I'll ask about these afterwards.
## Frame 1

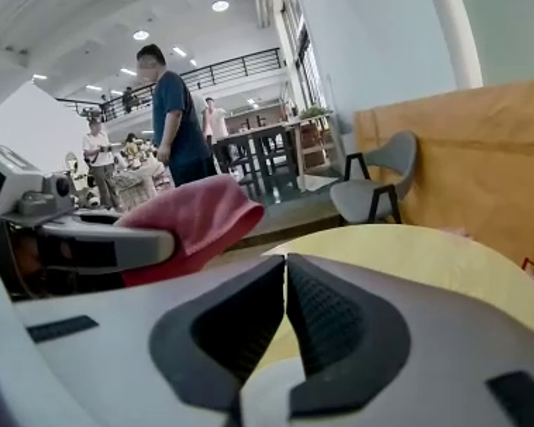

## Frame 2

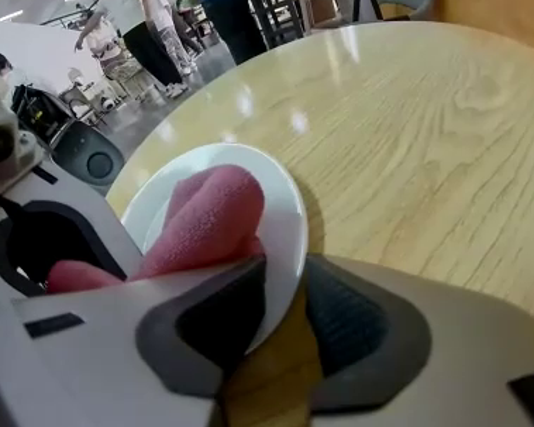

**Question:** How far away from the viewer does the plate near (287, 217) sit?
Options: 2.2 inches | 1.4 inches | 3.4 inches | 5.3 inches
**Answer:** 5.3 inches

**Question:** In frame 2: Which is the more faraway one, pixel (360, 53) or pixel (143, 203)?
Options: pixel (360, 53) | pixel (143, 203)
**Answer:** pixel (360, 53)

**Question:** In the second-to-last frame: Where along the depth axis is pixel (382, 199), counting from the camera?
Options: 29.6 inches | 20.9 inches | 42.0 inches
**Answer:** 42.0 inches

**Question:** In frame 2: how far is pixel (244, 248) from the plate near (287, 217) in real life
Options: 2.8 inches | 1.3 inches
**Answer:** 1.3 inches

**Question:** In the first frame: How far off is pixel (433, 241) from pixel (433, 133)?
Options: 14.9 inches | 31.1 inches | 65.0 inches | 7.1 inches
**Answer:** 31.1 inches

